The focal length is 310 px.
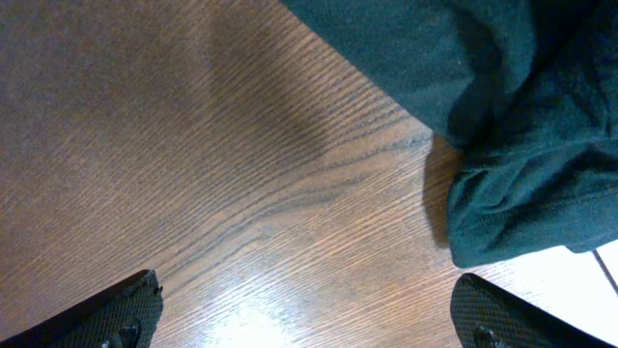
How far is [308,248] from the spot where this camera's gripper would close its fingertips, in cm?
7.9

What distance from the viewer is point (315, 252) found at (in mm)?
174

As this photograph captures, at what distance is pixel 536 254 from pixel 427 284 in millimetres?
57

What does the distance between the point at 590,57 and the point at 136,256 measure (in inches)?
9.08

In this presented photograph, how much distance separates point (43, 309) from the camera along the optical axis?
0.221 meters

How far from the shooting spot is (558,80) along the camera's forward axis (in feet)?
0.337

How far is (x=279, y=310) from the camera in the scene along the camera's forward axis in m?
0.195

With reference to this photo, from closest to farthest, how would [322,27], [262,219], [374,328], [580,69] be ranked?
1. [580,69]
2. [322,27]
3. [262,219]
4. [374,328]

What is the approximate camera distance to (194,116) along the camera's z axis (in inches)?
5.94

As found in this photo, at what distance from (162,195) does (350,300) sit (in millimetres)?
123

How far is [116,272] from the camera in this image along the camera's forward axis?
19.8 cm

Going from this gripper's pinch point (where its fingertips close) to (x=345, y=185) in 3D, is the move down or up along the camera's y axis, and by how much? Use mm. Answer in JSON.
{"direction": "up", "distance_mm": 29}

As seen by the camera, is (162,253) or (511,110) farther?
(162,253)

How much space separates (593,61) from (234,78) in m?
0.130

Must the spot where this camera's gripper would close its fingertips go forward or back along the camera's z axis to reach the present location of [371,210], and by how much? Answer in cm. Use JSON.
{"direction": "forward", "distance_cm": 6.5}

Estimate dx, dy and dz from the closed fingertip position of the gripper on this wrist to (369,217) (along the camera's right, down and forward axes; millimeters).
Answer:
(33, -12, 67)

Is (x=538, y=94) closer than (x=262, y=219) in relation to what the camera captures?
Yes

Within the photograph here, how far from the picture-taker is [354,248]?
0.170 metres

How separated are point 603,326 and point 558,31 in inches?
6.69

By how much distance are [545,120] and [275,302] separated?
0.164 m

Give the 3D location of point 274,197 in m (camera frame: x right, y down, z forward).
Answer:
(-0.016, 0.013, 0.163)

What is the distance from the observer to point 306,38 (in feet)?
0.431

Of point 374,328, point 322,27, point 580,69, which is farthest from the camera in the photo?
point 374,328

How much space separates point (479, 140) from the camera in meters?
0.134

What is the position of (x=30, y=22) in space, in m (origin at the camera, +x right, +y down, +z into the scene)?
(-0.126, -0.069, 0.142)

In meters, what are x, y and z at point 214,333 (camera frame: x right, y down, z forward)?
(-0.061, 0.108, 0.209)

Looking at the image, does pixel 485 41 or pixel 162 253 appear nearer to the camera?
pixel 485 41
